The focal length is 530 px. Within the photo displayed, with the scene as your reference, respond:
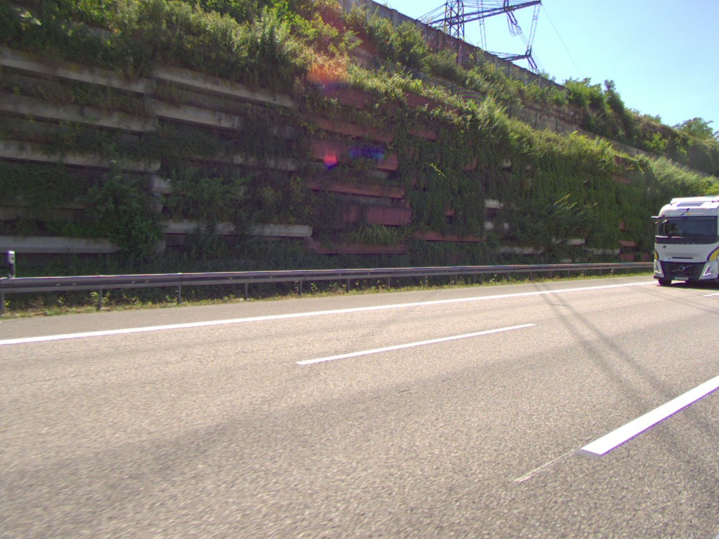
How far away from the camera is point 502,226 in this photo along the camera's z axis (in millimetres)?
29536

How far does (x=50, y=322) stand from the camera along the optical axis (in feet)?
31.5

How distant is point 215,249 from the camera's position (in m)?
17.3

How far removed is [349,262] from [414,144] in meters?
7.49

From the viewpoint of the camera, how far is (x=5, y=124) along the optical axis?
44.0 ft

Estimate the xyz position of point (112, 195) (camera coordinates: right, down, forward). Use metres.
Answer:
(-6.97, -2.00, 14.51)

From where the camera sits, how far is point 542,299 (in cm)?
1580

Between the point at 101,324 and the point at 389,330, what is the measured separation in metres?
5.27

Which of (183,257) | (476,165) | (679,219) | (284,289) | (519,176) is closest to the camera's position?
(183,257)

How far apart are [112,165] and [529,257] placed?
905 inches

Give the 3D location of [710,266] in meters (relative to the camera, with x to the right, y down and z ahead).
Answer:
(14.64, -0.14, 23.04)

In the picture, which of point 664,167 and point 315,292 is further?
point 664,167

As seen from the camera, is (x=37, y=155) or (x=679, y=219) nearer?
(x=37, y=155)

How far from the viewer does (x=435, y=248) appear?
25.1m

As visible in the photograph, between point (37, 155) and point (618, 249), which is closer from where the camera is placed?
point (37, 155)

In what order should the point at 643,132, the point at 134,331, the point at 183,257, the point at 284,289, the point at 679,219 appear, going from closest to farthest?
the point at 134,331
the point at 183,257
the point at 284,289
the point at 679,219
the point at 643,132

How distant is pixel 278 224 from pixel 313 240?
5.56 ft

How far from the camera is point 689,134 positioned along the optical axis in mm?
73193

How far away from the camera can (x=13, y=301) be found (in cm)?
1204

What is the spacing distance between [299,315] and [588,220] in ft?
96.0

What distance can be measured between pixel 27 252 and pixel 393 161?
50.1ft

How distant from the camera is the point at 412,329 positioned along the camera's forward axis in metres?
9.70

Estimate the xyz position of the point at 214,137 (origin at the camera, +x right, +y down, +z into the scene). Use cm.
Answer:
(-503, -438, 1792)
